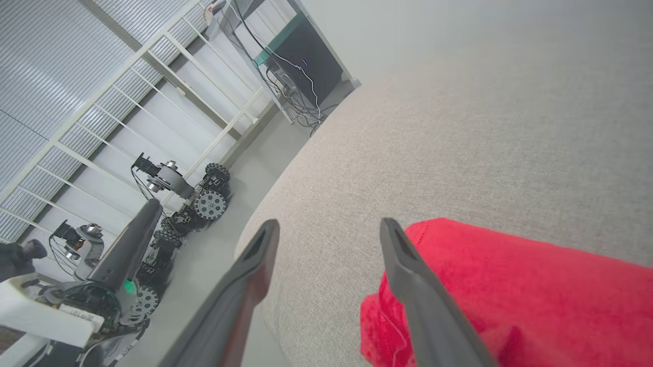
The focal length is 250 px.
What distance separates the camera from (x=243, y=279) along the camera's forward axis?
3.02 inches

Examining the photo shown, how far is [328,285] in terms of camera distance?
26.0 cm

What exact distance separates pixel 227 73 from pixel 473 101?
231.8 centimetres

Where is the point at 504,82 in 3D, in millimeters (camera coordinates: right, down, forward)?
(184, -125, 253)

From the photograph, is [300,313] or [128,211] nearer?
[300,313]

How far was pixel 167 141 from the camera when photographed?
83.41 inches

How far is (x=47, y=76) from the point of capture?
1.671m

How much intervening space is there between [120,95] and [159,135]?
379 millimetres

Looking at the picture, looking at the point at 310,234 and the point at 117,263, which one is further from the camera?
the point at 310,234

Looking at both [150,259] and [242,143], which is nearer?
[150,259]

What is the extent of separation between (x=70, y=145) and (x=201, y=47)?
4.169 ft

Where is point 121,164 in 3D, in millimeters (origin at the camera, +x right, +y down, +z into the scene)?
(-1697, -327, 2047)

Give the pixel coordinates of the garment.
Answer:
[510,286]

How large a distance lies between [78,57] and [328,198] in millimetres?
2489

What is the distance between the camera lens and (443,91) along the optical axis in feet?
1.016

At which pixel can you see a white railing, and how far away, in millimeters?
(152, 77), 1943 millimeters

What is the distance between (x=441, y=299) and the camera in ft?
0.229

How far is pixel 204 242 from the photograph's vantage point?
1.686 m

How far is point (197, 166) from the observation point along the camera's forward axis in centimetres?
223.9
